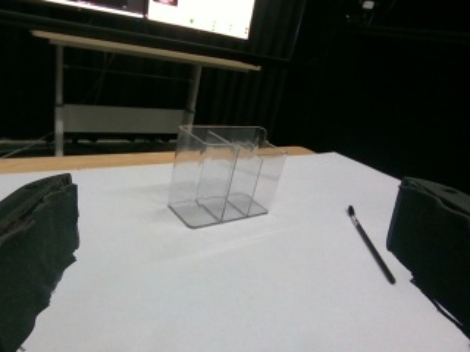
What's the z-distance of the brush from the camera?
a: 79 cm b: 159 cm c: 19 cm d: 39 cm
d
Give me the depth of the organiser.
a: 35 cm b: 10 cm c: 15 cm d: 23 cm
a
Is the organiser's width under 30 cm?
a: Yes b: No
a
